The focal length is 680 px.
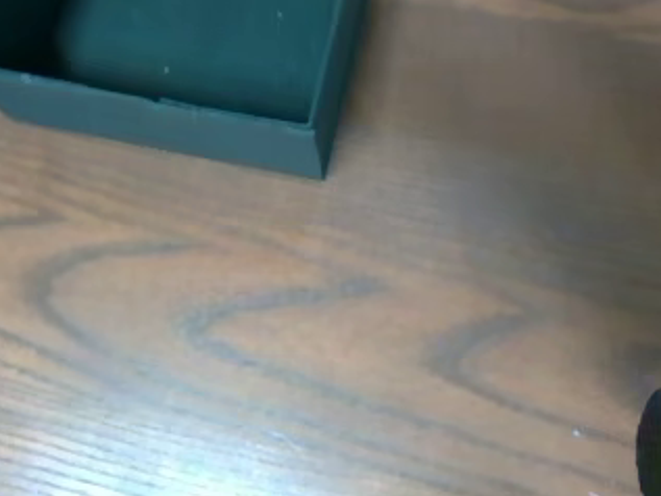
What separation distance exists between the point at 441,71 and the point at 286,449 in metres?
0.236

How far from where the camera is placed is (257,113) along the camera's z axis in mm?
407

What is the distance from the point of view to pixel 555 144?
15.64 inches

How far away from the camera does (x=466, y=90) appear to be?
0.406 meters

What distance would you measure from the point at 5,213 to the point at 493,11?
0.325 meters

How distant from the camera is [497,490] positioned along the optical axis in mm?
360

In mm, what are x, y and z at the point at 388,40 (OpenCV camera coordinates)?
(36, -130, 415)

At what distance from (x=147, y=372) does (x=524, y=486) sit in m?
0.208

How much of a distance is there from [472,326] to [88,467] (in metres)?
0.221

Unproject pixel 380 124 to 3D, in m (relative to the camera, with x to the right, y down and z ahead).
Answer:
(0.030, -0.075, 0.403)

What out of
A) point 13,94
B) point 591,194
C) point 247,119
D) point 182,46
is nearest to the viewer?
point 247,119

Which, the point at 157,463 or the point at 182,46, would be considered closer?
the point at 157,463

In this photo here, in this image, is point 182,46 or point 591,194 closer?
point 591,194

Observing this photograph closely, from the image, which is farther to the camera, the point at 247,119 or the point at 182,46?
the point at 182,46

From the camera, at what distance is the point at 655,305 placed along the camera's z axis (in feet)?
1.234

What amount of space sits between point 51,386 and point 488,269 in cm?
25.3

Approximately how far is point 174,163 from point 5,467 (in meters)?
0.193

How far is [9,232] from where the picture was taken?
15.64 inches

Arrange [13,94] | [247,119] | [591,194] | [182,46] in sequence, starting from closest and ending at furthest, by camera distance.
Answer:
1. [247,119]
2. [13,94]
3. [591,194]
4. [182,46]

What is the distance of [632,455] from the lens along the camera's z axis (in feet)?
1.186

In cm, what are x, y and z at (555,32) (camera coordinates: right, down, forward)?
(13.8, -13.3, 41.3)

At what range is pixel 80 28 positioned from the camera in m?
0.424

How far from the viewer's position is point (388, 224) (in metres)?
0.390
